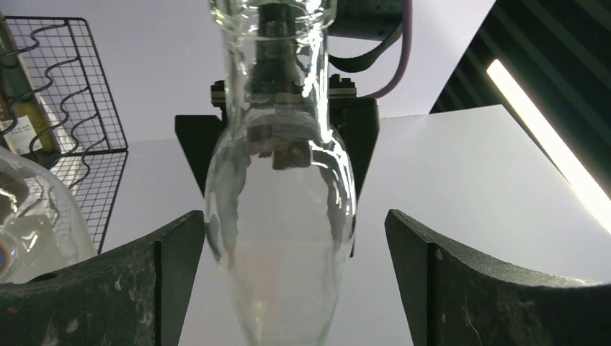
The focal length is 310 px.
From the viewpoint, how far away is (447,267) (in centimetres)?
8.5

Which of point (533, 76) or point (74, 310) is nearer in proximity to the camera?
point (74, 310)

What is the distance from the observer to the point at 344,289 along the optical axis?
0.63m

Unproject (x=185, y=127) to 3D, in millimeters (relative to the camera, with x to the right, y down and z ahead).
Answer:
(-62, -24, 157)

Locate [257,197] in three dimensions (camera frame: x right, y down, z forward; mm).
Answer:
(-15, 7, 93)

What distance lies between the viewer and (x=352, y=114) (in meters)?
0.17

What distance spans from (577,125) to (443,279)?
201.0 cm

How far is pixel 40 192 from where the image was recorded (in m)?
0.17

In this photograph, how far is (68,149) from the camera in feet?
1.50

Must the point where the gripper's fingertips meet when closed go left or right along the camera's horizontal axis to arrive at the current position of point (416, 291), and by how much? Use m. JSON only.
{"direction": "right", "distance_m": 0.043}

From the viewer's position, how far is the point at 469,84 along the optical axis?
2.27m

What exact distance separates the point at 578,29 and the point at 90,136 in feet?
6.93

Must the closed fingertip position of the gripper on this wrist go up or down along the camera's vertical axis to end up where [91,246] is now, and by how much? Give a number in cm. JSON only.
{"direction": "down", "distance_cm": 3.1}

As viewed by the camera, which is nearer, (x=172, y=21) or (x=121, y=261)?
(x=121, y=261)

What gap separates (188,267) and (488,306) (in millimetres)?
105

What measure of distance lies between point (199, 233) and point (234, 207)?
0.05 metres

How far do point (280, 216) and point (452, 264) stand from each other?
50 millimetres

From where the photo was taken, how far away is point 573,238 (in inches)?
28.49

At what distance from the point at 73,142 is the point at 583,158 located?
6.664 feet

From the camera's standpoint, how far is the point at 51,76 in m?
0.40

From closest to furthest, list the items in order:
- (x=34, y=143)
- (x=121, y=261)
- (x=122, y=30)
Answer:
(x=121, y=261)
(x=34, y=143)
(x=122, y=30)

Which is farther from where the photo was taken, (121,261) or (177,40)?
(177,40)

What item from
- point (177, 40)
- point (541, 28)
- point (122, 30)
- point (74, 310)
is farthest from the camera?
point (541, 28)

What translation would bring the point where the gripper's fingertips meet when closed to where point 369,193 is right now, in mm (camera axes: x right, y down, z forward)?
(154, 25, 592)

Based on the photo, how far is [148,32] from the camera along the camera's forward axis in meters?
0.54

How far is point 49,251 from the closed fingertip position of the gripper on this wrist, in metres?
0.14

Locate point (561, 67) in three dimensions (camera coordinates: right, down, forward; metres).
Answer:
(1.342, -0.568, 1.626)
